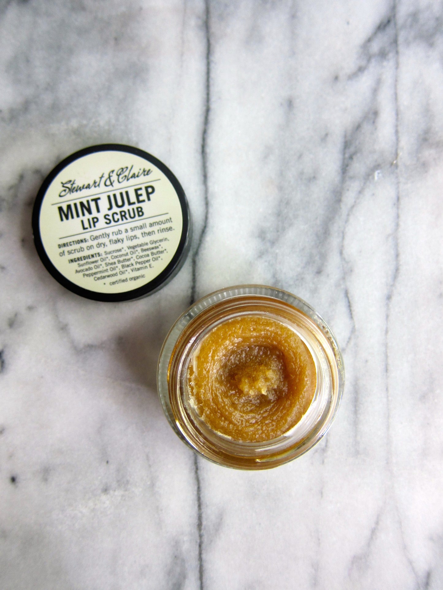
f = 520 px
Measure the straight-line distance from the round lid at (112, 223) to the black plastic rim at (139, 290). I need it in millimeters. It's about 21 mm.
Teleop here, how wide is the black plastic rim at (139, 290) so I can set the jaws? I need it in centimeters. 4.6 cm
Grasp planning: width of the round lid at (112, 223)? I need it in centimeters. Close to 4.6 cm.
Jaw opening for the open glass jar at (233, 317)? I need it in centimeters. The open glass jar at (233, 317): about 5.0 cm.
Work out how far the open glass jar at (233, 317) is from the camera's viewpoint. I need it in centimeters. It's about 13.8 cm away.
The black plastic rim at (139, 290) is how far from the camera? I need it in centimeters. Close to 15.0 cm.
